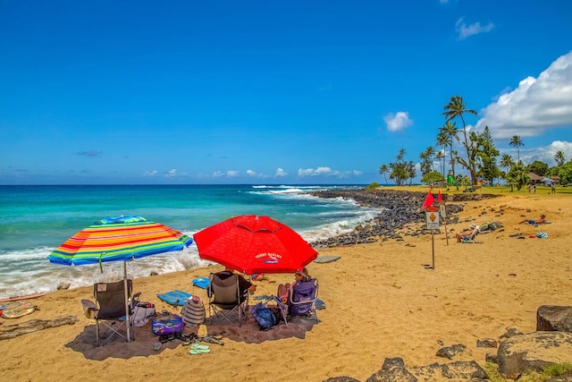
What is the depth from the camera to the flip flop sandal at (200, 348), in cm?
561.7
